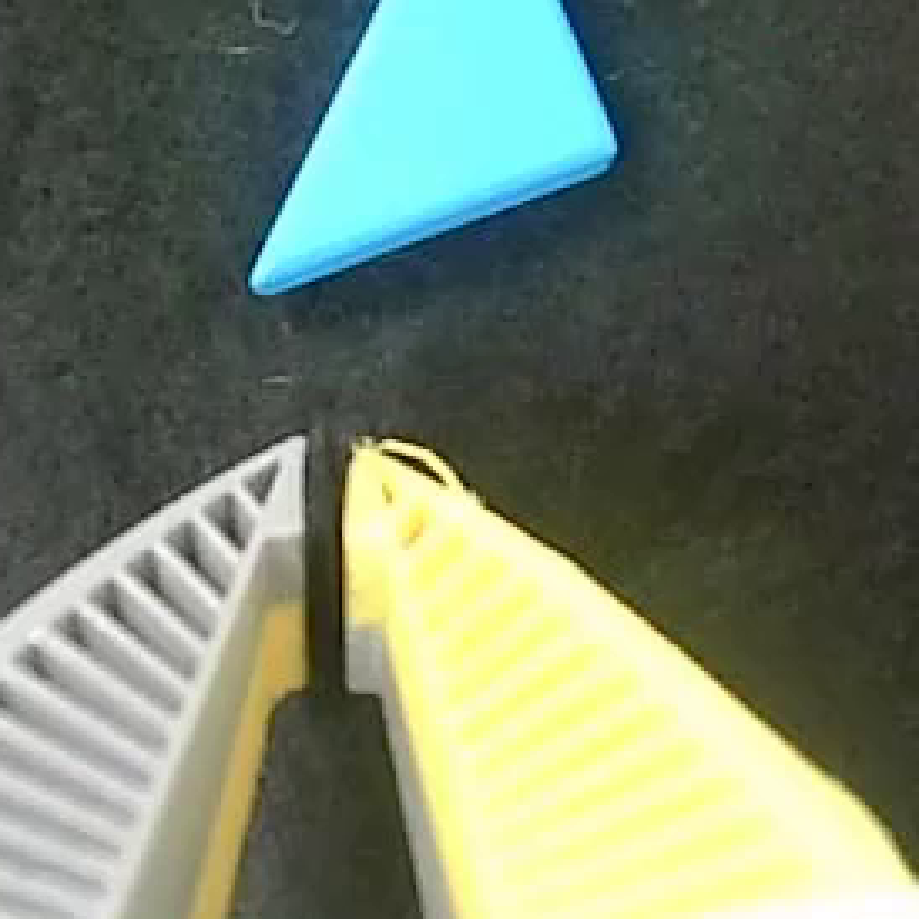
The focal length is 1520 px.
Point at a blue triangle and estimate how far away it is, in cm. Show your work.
Pixel: (447, 85)
Endpoints: (356, 47), (608, 166)
Span in the image = √((608 - 356)² + (166 - 47)²) = 279 px
Real span ≈ 2.4 cm
Depth = focal length · real span / span in the image = 1520 · 2.4 / 279 = 13.1 cm
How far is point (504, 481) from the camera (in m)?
0.135
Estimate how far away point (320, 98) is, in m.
0.140
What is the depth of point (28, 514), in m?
0.137
